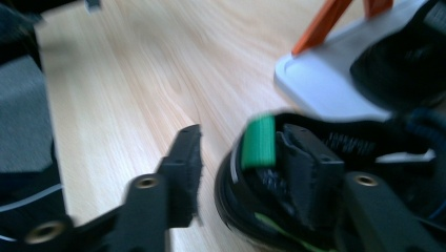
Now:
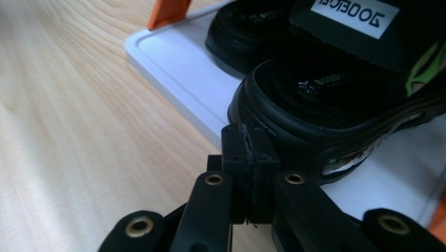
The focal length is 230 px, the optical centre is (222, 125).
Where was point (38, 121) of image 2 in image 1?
[220, 135]
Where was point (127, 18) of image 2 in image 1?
[262, 38]
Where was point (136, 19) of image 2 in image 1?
[270, 39]
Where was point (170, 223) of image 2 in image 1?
on the gripper
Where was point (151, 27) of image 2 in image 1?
[296, 54]
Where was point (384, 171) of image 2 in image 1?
out of view
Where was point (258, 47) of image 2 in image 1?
[416, 85]
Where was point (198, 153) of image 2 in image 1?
hidden
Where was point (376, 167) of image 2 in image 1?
out of view
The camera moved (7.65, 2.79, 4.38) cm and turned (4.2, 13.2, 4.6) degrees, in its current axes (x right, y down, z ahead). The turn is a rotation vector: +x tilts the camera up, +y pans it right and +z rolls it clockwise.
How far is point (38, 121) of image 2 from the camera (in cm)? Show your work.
Same point in image 1: (220, 135)
Lens distortion: small
Corrected for the turn = (220, 135) rotated by (-4.2, -13.2, -4.6) degrees = (167, 155)
Shift in x = 167 - 38 = 129 px
Pixels from centre = 167 - 222 = -55 px
Depth = (focal length * move right - pixels from centre * move ahead) / shift = (230 * 7.65 - (-55) * 4.38) / 129 = (1759.5 - (-240.9)) / 129 = 2000.4 / 129 = 15.5 cm
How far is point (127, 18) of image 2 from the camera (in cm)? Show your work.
Same point in image 1: (262, 38)
Lens distortion: small
Corrected for the turn = (262, 38) rotated by (-4.2, -13.2, -4.6) degrees = (202, 57)
Shift in x = 202 - 127 = 75 px
Pixels from centre = 202 - 222 = -20 px
Depth = (focal length * move right - pixels from centre * move ahead) / shift = (230 * 7.65 - (-20) * 4.38) / 75 = (1759.5 - (-87.6)) / 75 = 1847.1 / 75 = 24.6 cm
